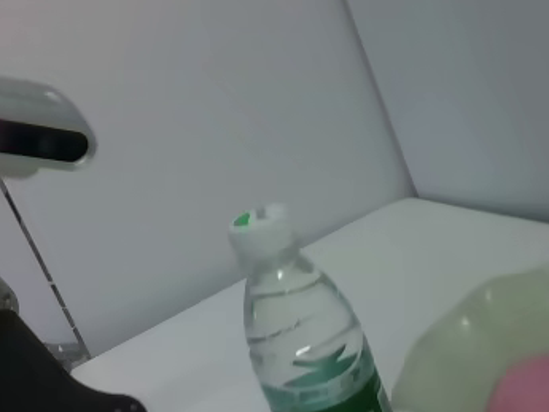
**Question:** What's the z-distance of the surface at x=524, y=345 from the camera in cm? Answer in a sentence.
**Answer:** The picture puts the surface at x=524, y=345 at a depth of 56.5 centimetres.

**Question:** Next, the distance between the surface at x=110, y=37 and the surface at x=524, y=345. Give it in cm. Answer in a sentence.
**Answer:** A straight line from the surface at x=110, y=37 to the surface at x=524, y=345 would be 50.3 centimetres long.

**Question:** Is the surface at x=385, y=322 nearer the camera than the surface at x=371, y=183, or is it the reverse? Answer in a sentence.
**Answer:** Of the surface at x=385, y=322 and the surface at x=371, y=183, the camera is closer to the surface at x=385, y=322.

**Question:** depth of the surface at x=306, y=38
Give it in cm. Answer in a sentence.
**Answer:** Seen from the camera, the surface at x=306, y=38 lies at a depth of 96.0 centimetres.

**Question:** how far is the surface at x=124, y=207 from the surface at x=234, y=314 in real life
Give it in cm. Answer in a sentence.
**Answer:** Measured in 3D, the distance from the surface at x=234, y=314 to the surface at x=124, y=207 is 15.0 centimetres.

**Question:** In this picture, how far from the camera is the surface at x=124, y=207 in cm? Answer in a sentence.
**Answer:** As far as I can tell, the surface at x=124, y=207 is 92.0 centimetres from the camera.

